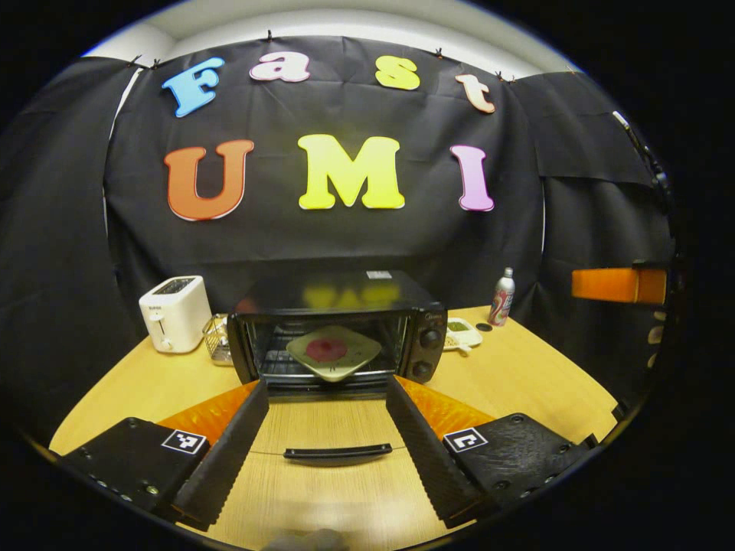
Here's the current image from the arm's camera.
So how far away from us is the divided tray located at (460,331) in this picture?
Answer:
565 mm.
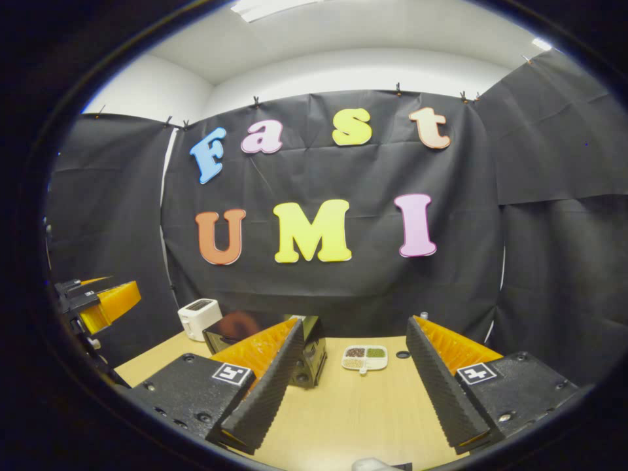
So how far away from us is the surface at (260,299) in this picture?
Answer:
909 mm.
